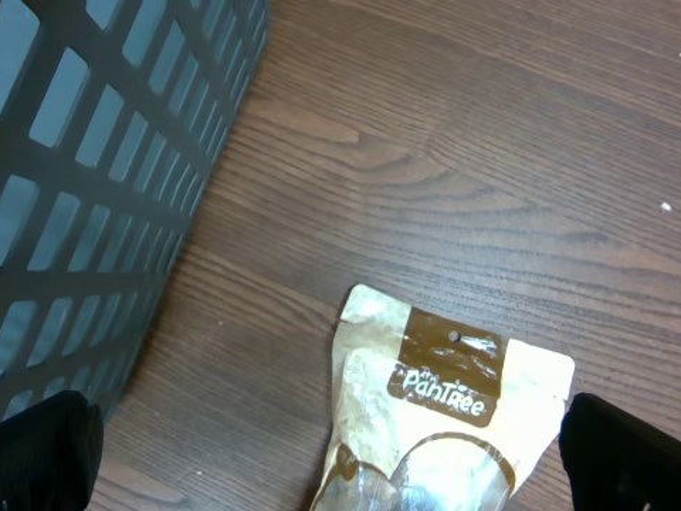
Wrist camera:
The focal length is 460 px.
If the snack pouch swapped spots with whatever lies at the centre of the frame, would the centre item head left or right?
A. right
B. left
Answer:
A
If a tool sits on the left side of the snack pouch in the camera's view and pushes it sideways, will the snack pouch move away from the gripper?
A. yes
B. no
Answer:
A
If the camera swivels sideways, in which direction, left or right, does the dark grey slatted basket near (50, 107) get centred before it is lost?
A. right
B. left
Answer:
B
